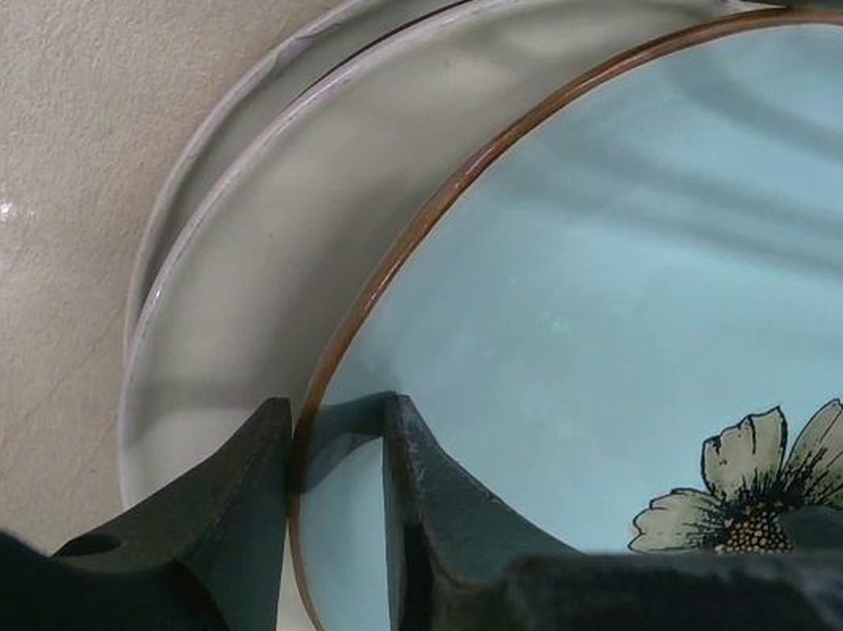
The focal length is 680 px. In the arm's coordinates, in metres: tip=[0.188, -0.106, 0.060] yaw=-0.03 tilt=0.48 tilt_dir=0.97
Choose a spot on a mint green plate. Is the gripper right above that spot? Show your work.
Mint green plate: pixel (678, 273)
Spot straight below the gripper: (341, 410)
Error right in the picture ≈ 0.081 m
Error up in the picture ≈ 0.023 m
Picture right, in the arm's axes = (cos(yaw), sin(yaw)) = (cos(-0.03), sin(-0.03)) = (1.000, -0.030)
Picture up, in the arm's axes = (-sin(yaw), cos(yaw)) = (0.030, 1.000)
Move = error right × picture right + error up × picture up = 0.081 × (1.000, -0.030) + 0.023 × (0.030, 1.000) = (0.082, 0.021) m
Goal = tip + move = (0.188, -0.106) + (0.082, 0.021) = (0.270, -0.085) m
Length of the move = √(0.082² + 0.021²) = 0.085 m
Lined up (within 0.02 m)? 0.085 ≥ 0.02, so no
